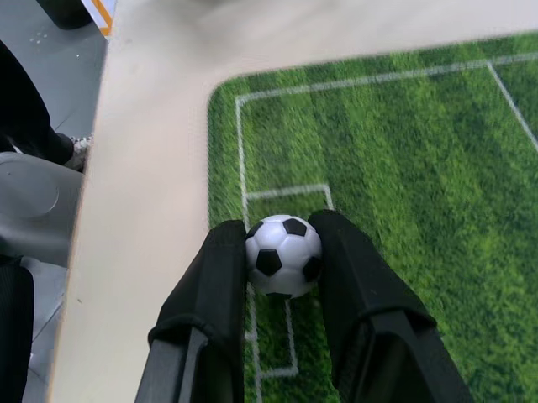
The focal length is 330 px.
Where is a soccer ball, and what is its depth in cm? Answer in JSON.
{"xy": [284, 254], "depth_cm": 8.2}
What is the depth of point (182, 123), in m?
0.14
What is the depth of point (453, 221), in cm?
11.1
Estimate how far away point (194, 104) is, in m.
0.15
